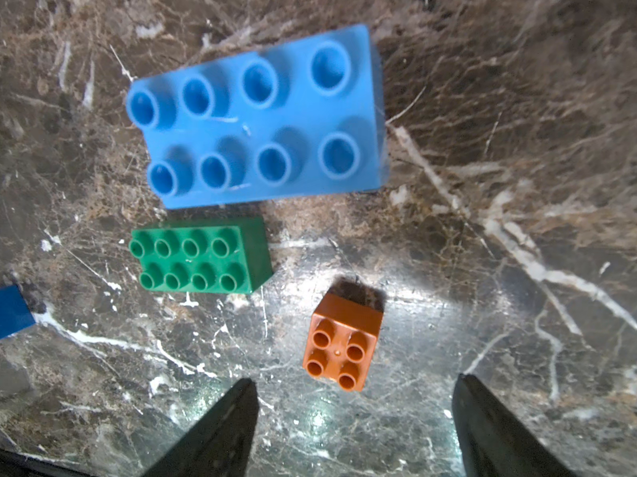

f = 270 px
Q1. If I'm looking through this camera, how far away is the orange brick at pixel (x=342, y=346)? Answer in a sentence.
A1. The distance between the camera and the orange brick at pixel (x=342, y=346) comes out to 12.6 centimetres.

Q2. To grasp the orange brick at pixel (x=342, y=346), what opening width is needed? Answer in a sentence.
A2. The width of the orange brick at pixel (x=342, y=346) is 3.1 centimetres.

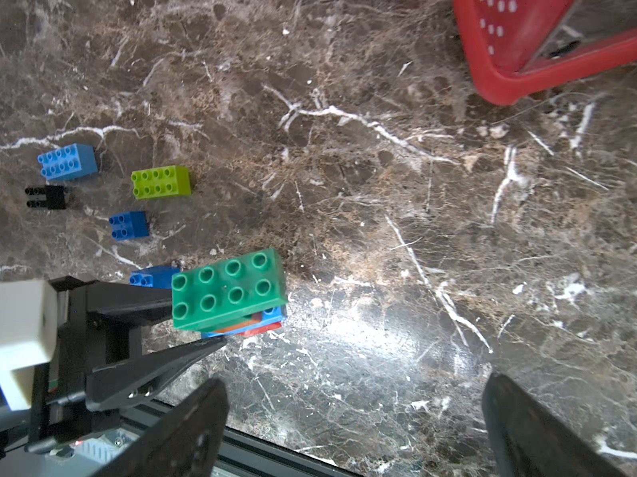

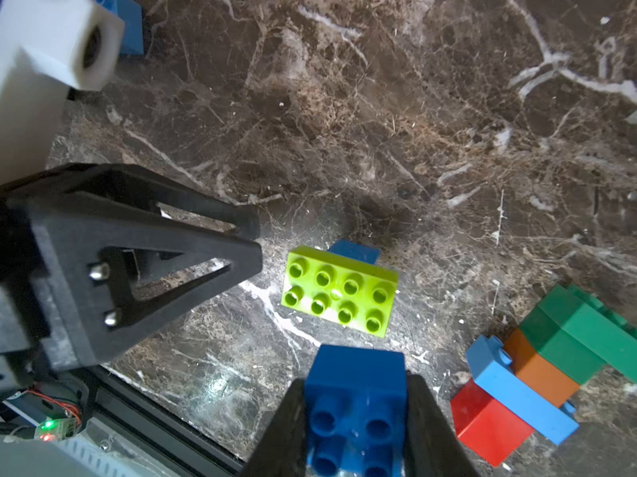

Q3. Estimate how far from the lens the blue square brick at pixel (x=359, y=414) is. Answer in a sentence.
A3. The distance between the camera and the blue square brick at pixel (x=359, y=414) comes out to 8.1 centimetres.

